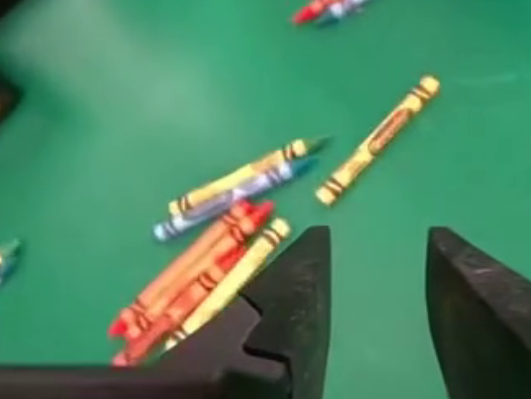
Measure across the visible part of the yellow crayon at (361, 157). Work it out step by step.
Actual span: about 8.0 cm
Opposite edges: (320, 201), (436, 79)
Span in pixels = sqrt((436 - 320)^2 + (201 - 79)^2) = 168 px
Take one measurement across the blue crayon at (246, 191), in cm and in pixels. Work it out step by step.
Actual span: about 9.0 cm
Opposite edges: (154, 236), (313, 159)
Span in pixels = sqrt((313 - 154)^2 + (236 - 159)^2) = 177 px
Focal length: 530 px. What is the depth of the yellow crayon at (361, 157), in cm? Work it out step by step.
Depth = focal length * actual span / span in pixels = 530 * 8.0 / 168 = 25.2 cm
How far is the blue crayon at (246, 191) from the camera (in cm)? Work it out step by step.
Depth = focal length * actual span / span in pixels = 530 * 9.0 / 177 = 26.9 cm
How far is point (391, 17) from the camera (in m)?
0.29
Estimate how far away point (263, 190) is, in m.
0.26
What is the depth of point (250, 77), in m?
0.30
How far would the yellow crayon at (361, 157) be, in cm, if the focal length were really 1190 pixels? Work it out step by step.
Depth = focal length * actual span / span in pixels = 1190 * 8.0 / 168 = 56.7 cm
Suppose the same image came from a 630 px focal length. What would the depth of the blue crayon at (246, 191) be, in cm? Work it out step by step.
Depth = focal length * actual span / span in pixels = 630 * 9.0 / 177 = 32.0 cm
